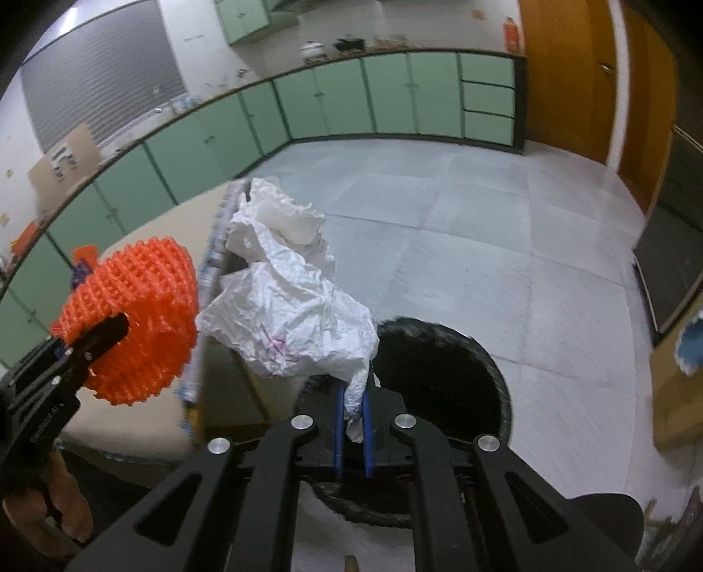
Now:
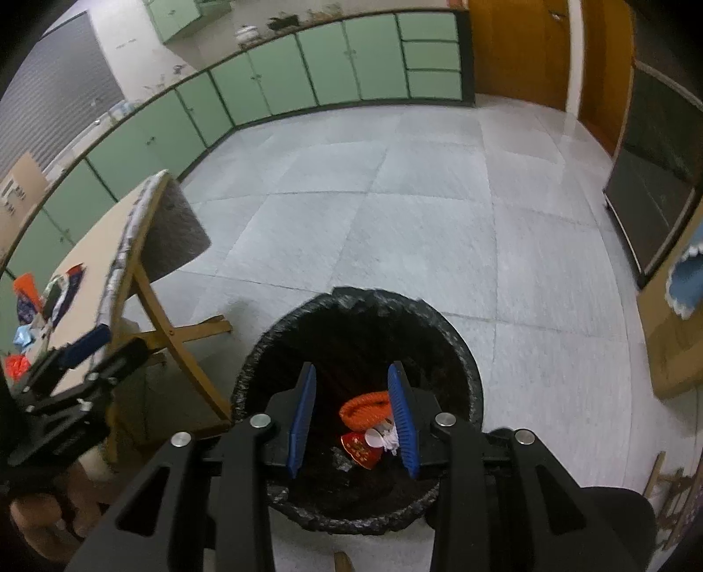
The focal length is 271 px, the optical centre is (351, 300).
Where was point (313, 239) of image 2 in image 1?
[366, 265]
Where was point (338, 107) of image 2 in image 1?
[394, 137]
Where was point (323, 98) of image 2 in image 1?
[381, 126]
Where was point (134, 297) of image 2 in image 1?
hidden
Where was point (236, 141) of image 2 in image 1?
[291, 155]
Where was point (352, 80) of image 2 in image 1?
[410, 113]
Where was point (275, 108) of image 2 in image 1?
[333, 128]
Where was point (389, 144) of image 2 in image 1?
[442, 184]
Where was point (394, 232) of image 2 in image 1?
[441, 271]
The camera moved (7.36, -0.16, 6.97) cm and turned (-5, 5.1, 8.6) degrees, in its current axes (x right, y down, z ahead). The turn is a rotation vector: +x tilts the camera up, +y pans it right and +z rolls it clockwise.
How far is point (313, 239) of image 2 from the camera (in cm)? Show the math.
In image 1: (366, 265)
Lens distortion: small
With the camera's turn undone = (366, 265) rotated by (5, -5.1, -8.6) degrees = (335, 241)
Shift in x = 335 - 313 = 22 px
Pixels from centre = 335 - 351 = -16 px
Depth = (focal length × move right - pixels from centre × move ahead) / shift = (271 × 7.36 - (-16) × 6.97) / 22 = (1994.56 - (-111.52)) / 22 = 2106.08 / 22 = 95.7 cm
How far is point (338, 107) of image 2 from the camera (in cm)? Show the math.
In image 1: (394, 137)
Lens distortion: too large to triangulate
Depth by eye ≈ 173.9 cm
